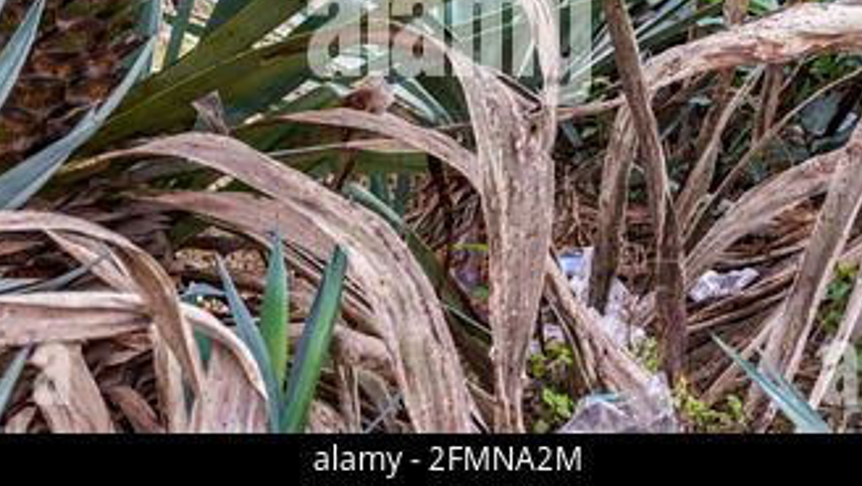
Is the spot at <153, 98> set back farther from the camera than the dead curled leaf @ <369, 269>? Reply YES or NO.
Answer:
YES
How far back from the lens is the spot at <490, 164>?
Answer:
512.6cm
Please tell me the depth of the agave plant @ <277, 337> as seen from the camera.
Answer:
463.9cm
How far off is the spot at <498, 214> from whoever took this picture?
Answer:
505.8cm
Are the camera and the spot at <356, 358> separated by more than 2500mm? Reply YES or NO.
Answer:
YES
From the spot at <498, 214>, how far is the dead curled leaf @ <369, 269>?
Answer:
25.2cm
